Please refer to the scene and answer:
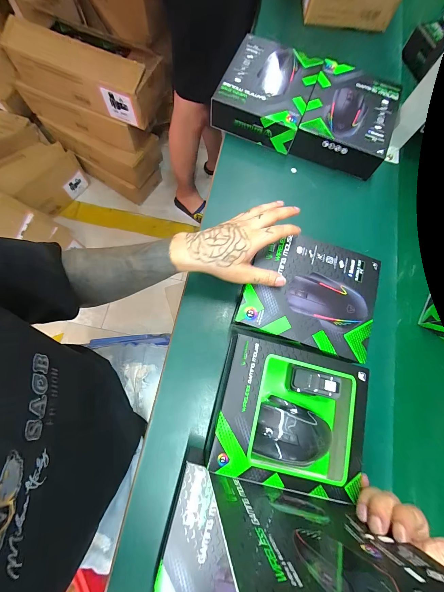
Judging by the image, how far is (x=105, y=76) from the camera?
0.748 meters

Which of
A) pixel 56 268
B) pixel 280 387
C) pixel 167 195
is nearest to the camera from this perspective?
pixel 56 268

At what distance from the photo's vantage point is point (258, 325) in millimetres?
324

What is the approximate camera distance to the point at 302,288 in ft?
1.115

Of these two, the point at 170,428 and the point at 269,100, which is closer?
the point at 170,428

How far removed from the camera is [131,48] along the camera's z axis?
0.742 m

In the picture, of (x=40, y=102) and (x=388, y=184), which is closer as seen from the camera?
(x=388, y=184)

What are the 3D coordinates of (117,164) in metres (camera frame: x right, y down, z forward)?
(-0.454, -0.569, 1.046)

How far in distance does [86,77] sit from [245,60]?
62.4cm

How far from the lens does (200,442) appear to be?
32.8 cm

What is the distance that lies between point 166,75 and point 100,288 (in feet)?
2.977

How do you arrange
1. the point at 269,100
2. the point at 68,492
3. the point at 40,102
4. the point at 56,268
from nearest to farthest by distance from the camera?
the point at 68,492 < the point at 56,268 < the point at 269,100 < the point at 40,102

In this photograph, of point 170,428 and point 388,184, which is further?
point 388,184

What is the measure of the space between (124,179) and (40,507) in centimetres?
117.7

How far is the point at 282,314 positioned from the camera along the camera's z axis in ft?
1.085

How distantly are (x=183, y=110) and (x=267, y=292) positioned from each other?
2.398ft

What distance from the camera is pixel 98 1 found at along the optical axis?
2.531 feet

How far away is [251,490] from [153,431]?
146 millimetres

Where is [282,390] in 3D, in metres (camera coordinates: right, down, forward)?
(0.087, 0.136, 0.347)

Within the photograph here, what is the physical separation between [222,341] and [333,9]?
0.744 meters

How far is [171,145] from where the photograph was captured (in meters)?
0.916

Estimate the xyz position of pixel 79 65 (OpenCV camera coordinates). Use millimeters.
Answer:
(-441, -710, 743)

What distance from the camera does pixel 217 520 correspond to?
26.7 centimetres
